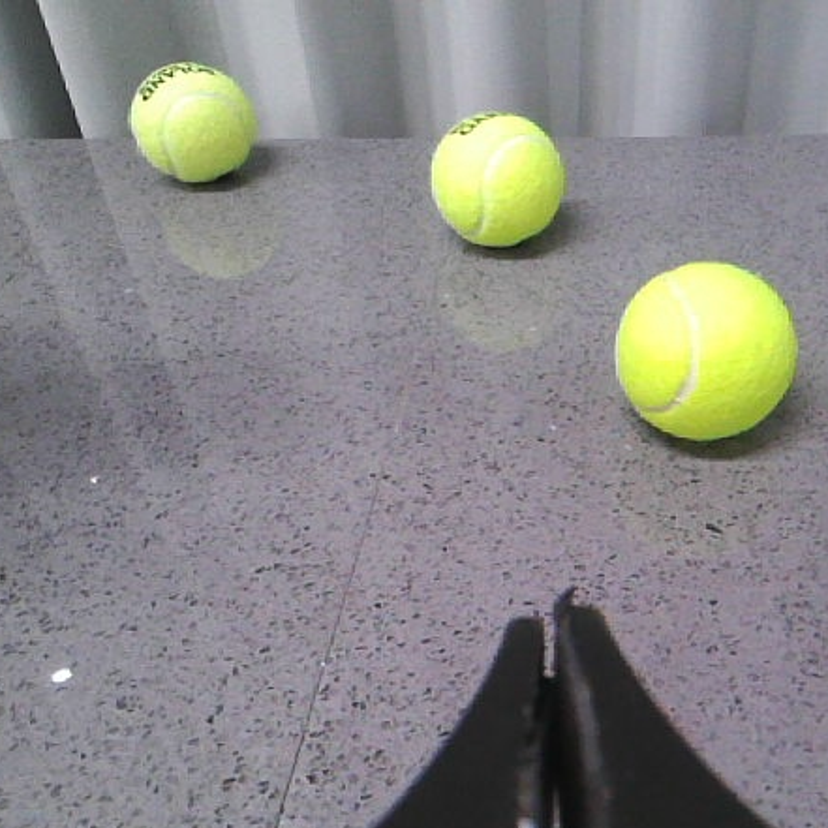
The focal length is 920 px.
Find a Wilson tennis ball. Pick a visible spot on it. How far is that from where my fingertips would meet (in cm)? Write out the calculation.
Where the fingertips would meet: at (562, 682), depth ≈ 11.7 cm
Wilson tennis ball: at (192, 117), depth ≈ 52.0 cm
Forward = object depth - fingertip depth = 52.0 - 11.7 = 40.3 cm
Right of the fingertips ≈ -19.6 cm
Down from the fingertips ≈ -20.6 cm
Distance = √(forward² + right² + down²) = √(40.3² + (-19.6)² + (-20.6)²) = 49.3 cm
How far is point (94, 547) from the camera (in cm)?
32.5
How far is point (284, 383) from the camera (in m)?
0.398
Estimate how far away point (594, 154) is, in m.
0.587
